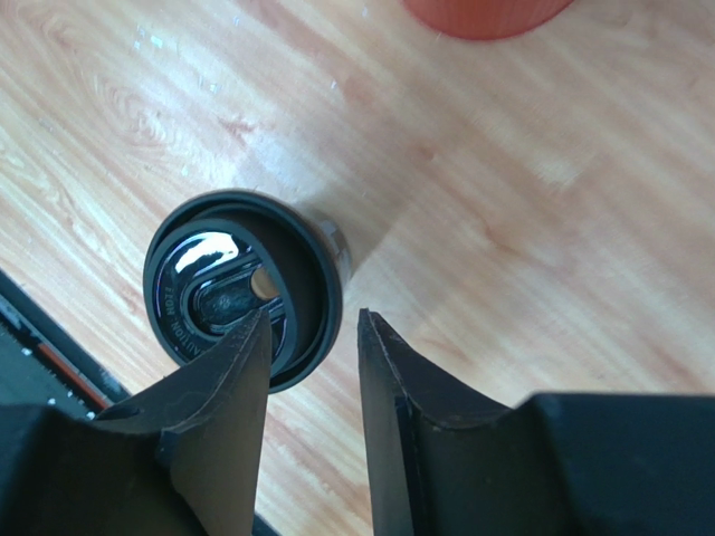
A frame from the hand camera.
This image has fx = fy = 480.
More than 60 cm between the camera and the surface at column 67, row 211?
No.
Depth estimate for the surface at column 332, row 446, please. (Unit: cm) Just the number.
31.4
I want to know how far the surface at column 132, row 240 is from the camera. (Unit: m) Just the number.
0.314
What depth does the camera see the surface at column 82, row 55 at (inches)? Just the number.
11.6
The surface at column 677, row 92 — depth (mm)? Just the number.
237
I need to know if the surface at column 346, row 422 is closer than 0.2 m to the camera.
No.
